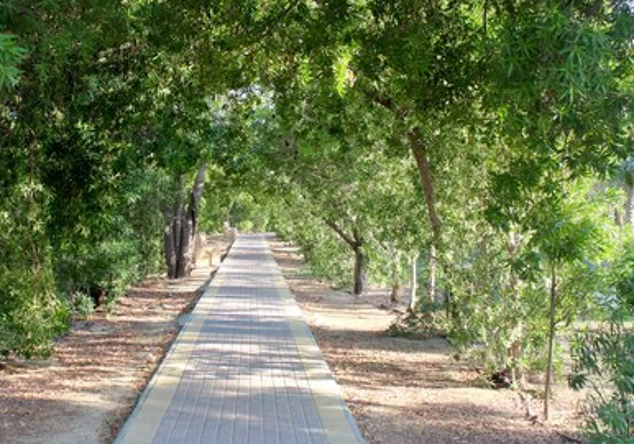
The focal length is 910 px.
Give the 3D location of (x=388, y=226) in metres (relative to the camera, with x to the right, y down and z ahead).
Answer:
(1.47, 0.08, 19.08)

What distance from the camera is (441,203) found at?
13695 mm

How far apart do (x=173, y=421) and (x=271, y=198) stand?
13486mm

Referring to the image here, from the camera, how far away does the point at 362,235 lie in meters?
23.9

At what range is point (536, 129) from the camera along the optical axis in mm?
6852

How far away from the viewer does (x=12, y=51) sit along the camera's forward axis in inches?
208

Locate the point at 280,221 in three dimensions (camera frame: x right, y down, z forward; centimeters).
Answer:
(-190, -4, 4661)

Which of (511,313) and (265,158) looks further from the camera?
(265,158)

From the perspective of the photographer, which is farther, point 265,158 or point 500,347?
point 265,158

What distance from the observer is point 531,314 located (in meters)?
10.6

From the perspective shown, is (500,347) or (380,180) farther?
(380,180)

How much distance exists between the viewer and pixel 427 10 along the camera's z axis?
29.7 ft

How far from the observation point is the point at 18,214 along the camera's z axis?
1206 centimetres

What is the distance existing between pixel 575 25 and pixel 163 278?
97.9ft

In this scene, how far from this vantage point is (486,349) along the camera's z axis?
11.2 meters

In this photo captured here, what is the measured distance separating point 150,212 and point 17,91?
17.4 m

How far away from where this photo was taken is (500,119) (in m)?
7.78

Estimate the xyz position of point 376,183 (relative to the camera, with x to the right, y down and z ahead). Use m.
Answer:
(1.26, -0.82, 19.44)

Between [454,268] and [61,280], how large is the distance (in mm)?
9504

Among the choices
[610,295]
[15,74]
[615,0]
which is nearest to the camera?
[15,74]

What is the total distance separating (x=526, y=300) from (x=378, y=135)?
14.1ft

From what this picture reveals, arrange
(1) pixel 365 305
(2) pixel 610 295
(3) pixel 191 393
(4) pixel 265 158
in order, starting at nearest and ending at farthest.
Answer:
(2) pixel 610 295, (3) pixel 191 393, (4) pixel 265 158, (1) pixel 365 305

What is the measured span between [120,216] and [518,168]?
42.7ft
